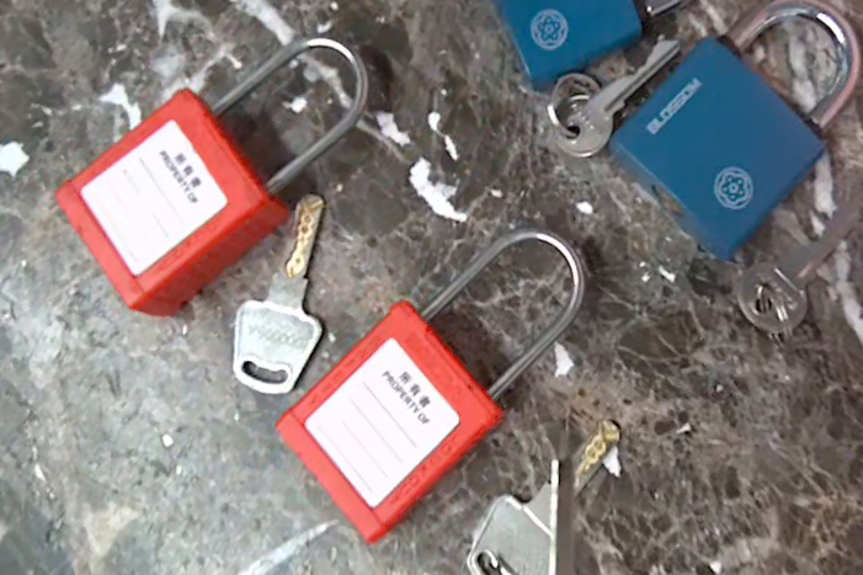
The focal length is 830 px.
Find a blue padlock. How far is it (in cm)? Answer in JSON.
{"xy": [719, 147], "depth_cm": 22.2}
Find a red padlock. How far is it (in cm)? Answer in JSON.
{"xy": [399, 413], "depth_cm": 21.2}
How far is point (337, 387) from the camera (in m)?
0.214
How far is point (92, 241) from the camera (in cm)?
22.0
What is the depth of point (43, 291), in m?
0.239
